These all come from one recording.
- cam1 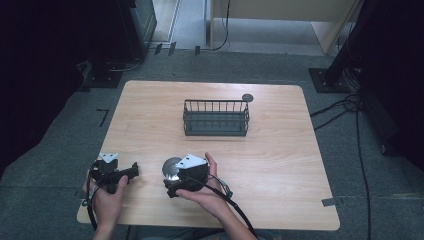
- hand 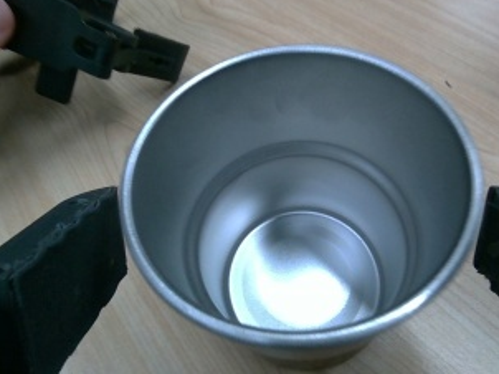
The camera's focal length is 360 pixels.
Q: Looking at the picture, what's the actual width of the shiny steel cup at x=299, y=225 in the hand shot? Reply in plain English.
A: Something like 7.6 cm.
